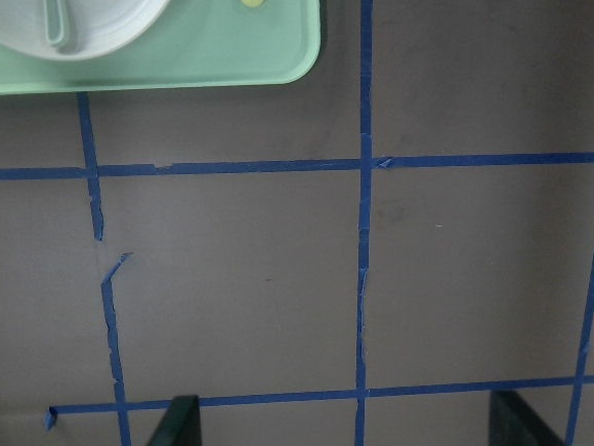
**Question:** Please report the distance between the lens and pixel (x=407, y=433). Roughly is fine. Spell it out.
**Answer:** fifty centimetres

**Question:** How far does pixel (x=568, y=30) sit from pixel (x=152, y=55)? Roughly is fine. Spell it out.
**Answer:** thirty-six centimetres

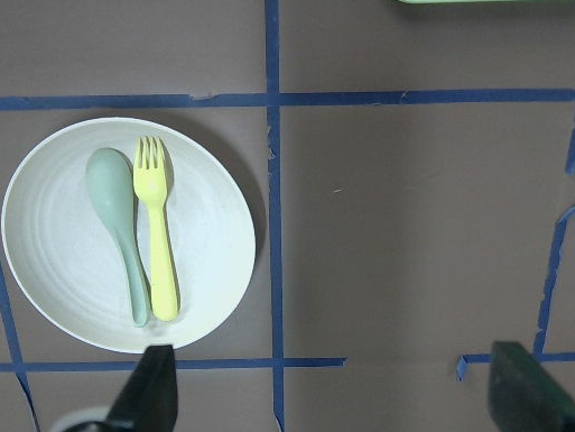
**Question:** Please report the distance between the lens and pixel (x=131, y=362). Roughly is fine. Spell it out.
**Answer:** forty-eight centimetres

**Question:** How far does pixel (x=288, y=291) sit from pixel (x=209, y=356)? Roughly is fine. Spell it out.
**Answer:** ten centimetres

